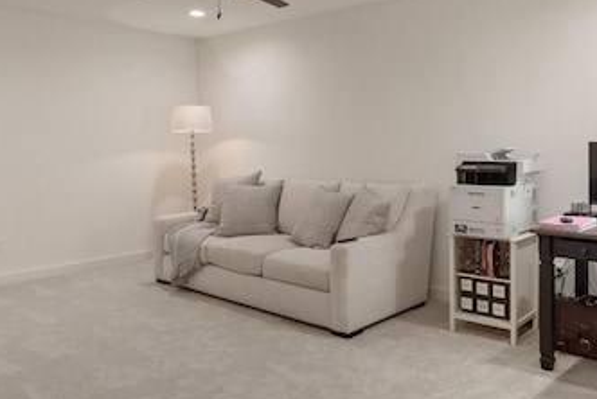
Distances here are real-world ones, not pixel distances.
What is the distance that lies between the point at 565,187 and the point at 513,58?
39.5 inches

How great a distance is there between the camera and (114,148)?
5.99 metres

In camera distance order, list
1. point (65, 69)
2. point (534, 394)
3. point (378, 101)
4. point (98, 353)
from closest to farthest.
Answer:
point (534, 394) < point (98, 353) < point (378, 101) < point (65, 69)

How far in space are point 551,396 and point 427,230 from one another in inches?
69.2

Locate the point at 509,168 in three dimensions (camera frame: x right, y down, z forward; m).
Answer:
(1.34, -0.20, 3.30)

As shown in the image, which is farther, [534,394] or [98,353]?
[98,353]

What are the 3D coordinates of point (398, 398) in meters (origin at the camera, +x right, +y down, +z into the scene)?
(0.50, 0.97, 2.71)

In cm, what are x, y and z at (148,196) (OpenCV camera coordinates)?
(-156, -5, 629)

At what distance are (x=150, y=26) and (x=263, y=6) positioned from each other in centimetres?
156

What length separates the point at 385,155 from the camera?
4.65 metres

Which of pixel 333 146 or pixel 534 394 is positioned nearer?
pixel 534 394

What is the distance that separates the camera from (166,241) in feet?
16.8

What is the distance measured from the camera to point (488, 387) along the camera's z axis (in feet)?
8.99

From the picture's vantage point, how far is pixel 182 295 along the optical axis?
4.81 m

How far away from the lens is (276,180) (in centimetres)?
535

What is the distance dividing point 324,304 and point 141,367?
1113 millimetres

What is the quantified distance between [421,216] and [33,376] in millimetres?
2587

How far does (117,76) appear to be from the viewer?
5948mm

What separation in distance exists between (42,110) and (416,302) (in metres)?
3.86

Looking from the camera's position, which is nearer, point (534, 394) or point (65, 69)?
point (534, 394)

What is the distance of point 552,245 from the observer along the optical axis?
2.87m

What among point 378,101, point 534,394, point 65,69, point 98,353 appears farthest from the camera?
point 65,69

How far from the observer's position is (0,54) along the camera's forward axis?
5.27 meters
